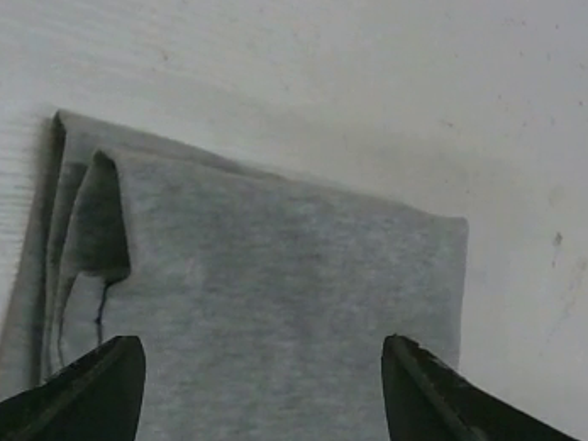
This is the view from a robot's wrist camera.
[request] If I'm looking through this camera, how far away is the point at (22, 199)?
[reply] 219 mm
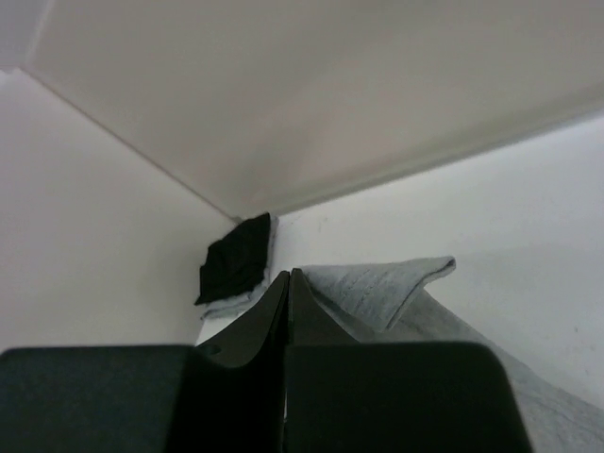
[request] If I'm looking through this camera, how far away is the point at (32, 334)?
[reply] 651 mm
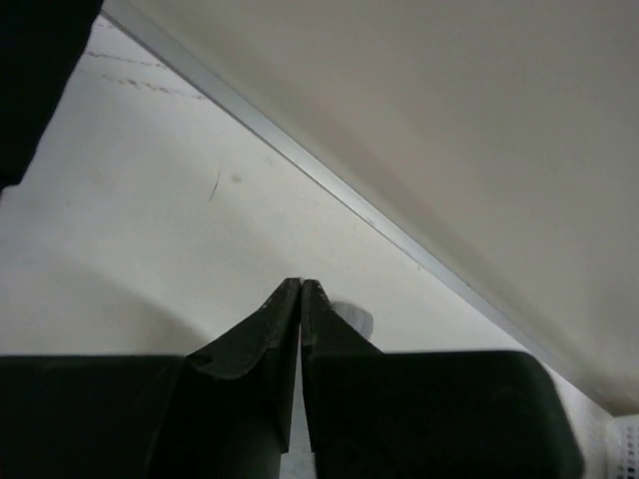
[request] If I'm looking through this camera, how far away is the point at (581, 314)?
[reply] 432 mm
